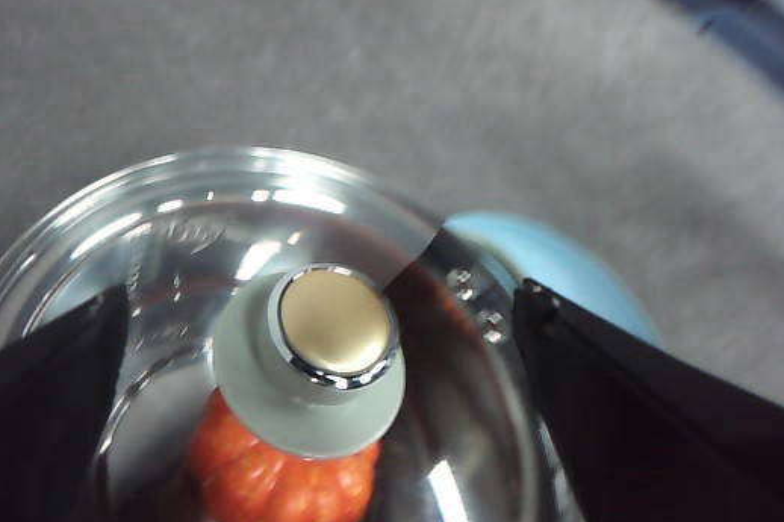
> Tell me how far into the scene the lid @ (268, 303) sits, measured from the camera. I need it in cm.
Around 22.6 cm.
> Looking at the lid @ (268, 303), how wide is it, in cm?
Probably around 6.3 cm.
